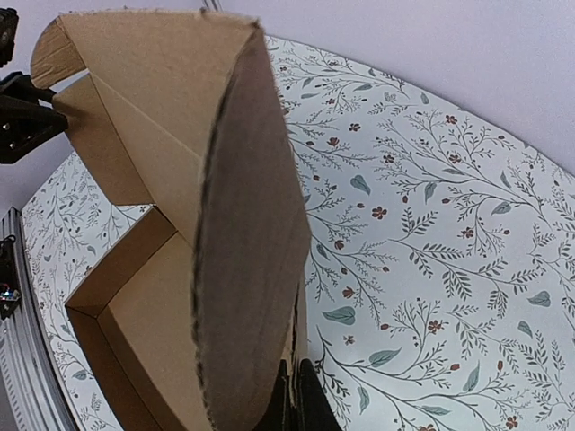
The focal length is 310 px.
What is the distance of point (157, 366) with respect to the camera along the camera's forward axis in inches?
11.98

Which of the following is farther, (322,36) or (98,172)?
(322,36)

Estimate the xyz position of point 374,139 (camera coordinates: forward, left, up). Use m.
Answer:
(0.400, -0.116, 0.101)

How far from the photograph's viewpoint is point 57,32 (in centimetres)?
16.2

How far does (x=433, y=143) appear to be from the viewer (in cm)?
37.5

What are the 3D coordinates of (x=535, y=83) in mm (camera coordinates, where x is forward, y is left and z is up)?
(273, -309, 164)

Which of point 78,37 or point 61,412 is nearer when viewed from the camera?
point 78,37

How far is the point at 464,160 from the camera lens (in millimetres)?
352

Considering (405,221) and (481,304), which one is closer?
(481,304)

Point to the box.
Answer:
[153, 90]

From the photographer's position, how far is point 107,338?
1.098 feet

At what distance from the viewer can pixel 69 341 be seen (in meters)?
0.344

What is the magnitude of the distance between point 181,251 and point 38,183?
54.3 centimetres

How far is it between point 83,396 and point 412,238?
0.470 metres

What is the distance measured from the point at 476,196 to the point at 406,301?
158 mm

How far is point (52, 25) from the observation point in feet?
0.514

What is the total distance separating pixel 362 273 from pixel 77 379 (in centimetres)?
40.6

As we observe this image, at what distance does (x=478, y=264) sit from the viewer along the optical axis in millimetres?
285
